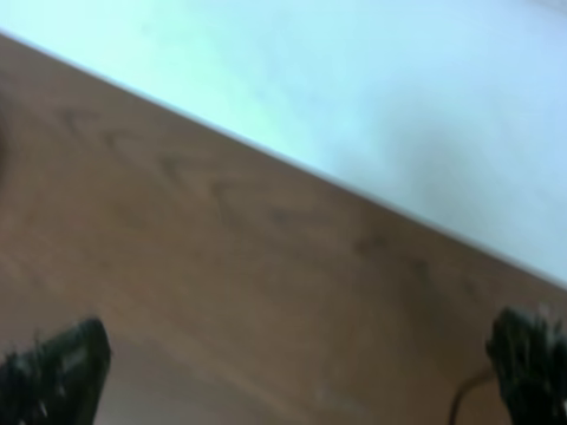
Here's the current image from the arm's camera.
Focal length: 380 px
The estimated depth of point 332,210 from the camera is 61.5 cm.
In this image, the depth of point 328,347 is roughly 50.7 cm.
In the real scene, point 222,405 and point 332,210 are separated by 31.9 cm, point to point.
